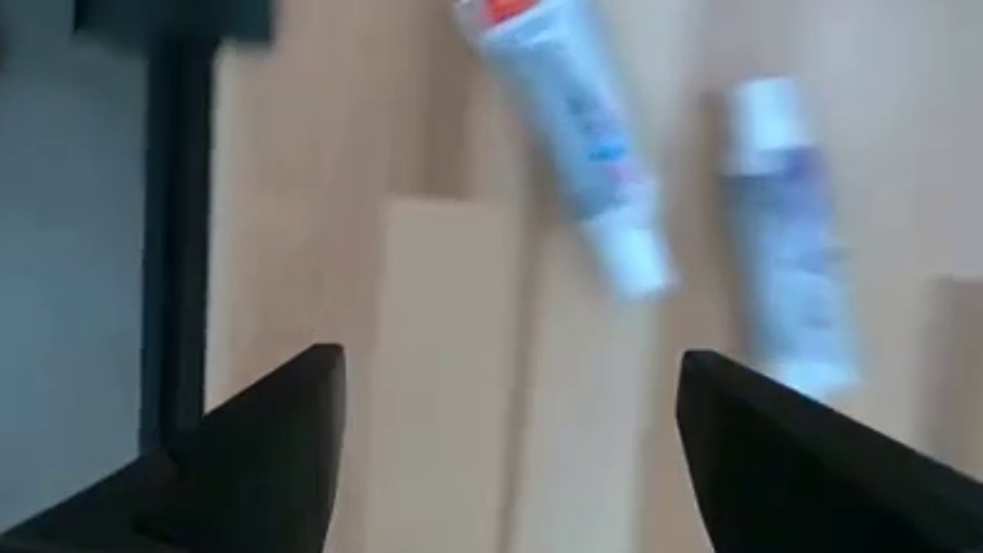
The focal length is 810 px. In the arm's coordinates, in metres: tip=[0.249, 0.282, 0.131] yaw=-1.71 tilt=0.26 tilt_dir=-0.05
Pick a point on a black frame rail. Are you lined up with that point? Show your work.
Black frame rail: at (175, 165)
Going straight down, the gripper lands at: (481, 261)
Error right in the image ≈ -0.096 m
Error up in the image ≈ 0.029 m
Image right, in the arm's axes = (cos(yaw), sin(yaw)) = (cos(-1.71), sin(-1.71)) = (-0.139, -0.990)
Image up, in the arm's axes = (-sin(yaw), cos(yaw)) = (0.990, -0.139)
Move = error right × image right + error up × image up = -0.096 × (-0.139, -0.990) + 0.029 × (0.990, -0.139) = (0.042, 0.091) m
Goal = tip + move = (0.249, 0.282) + (0.042, 0.091) = (0.291, 0.373) m
Distance to move = √(0.042² + 0.091²) = 0.100 m
Lined up (within 0.02 m)? 0.100 ≥ 0.02, so no
